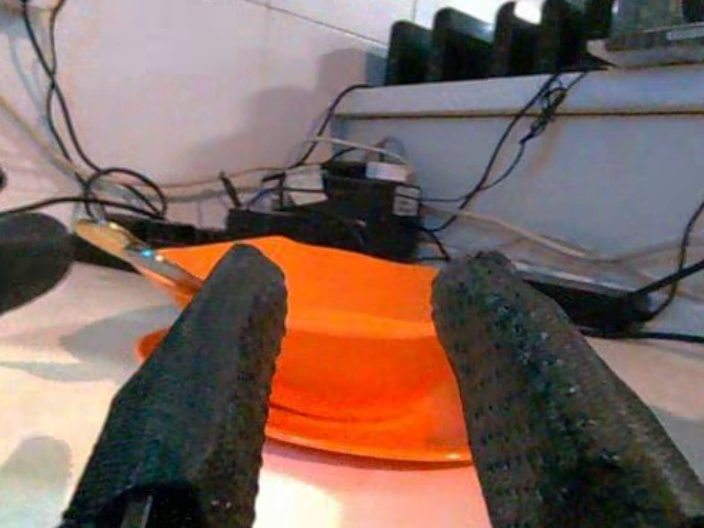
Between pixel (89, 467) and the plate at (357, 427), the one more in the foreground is pixel (89, 467).
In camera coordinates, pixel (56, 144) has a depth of 631 mm.
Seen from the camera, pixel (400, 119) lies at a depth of 775 mm.
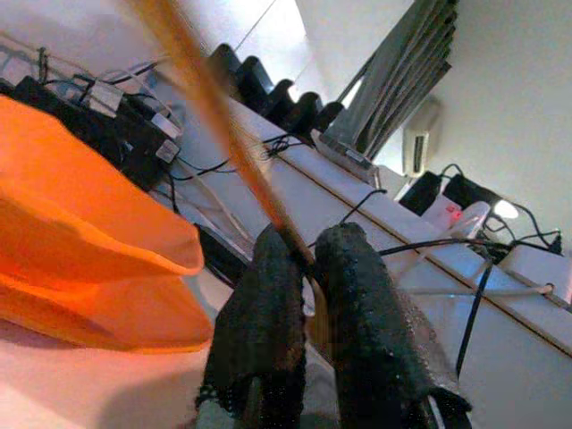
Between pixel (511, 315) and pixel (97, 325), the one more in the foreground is pixel (97, 325).
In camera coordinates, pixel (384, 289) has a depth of 68 mm.
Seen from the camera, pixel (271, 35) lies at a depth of 952 mm.
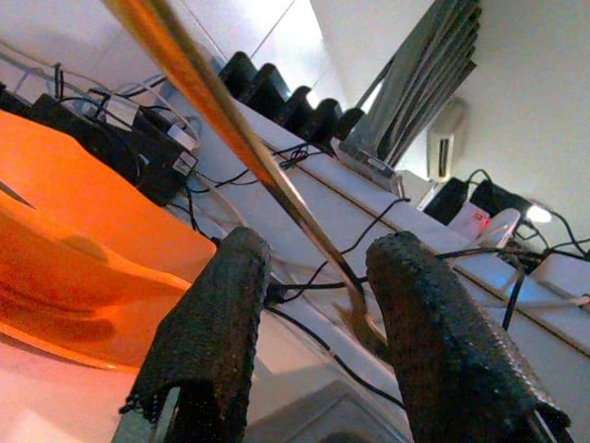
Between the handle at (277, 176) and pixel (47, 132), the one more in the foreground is the handle at (277, 176).
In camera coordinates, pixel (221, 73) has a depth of 790 mm.
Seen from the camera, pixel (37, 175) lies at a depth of 265 mm.
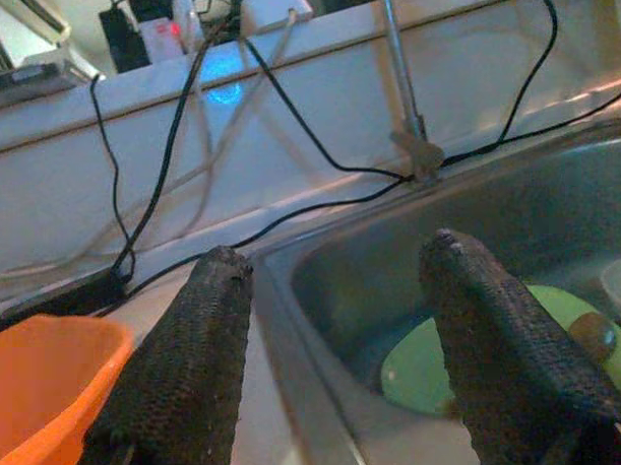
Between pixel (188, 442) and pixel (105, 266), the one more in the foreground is pixel (188, 442).
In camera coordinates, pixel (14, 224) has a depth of 454 mm.
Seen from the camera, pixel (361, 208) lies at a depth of 527 mm.
